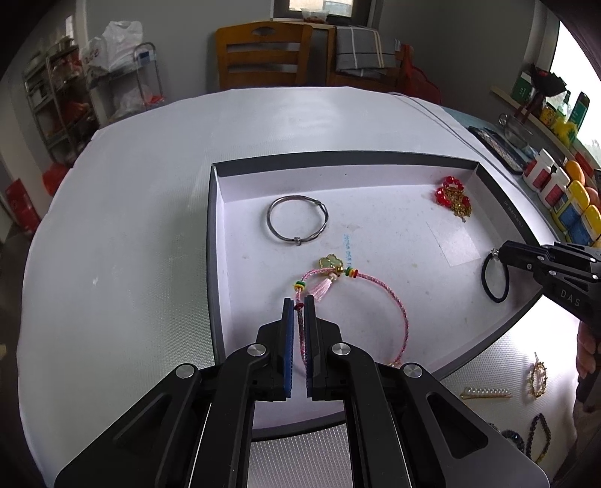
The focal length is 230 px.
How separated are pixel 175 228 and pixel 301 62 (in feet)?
3.295

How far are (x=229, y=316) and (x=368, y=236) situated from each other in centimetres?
11.7

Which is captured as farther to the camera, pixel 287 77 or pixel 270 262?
pixel 287 77

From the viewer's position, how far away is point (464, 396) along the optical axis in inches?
4.21

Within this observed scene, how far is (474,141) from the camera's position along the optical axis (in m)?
0.348

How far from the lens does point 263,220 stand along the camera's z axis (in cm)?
17.8

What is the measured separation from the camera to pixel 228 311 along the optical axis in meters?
0.133

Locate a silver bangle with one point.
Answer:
(296, 240)

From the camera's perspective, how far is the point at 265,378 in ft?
0.223

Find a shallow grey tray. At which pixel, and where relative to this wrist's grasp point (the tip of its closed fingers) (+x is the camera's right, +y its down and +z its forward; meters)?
(212, 262), offset (-0.046, -0.027, -0.016)

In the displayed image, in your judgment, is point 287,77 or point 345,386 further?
point 287,77

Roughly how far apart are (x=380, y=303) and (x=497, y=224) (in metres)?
0.198

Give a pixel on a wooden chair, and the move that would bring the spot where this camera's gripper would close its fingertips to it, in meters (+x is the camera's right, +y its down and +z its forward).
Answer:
(262, 52), offset (-0.164, -0.893, 0.603)

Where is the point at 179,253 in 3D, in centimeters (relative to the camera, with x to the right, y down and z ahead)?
(-9.1, 0.4, 15.8)

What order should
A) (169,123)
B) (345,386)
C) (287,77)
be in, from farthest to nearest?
(287,77)
(169,123)
(345,386)

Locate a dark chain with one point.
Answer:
(537, 431)

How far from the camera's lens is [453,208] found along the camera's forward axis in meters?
0.204

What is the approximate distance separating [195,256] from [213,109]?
0.907ft

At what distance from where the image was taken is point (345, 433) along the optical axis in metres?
0.100

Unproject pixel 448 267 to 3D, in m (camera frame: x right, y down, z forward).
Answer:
(0.125, 0.017, 0.166)

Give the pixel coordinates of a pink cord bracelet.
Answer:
[404,319]

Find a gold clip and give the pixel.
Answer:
(537, 379)

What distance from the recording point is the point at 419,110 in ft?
1.260
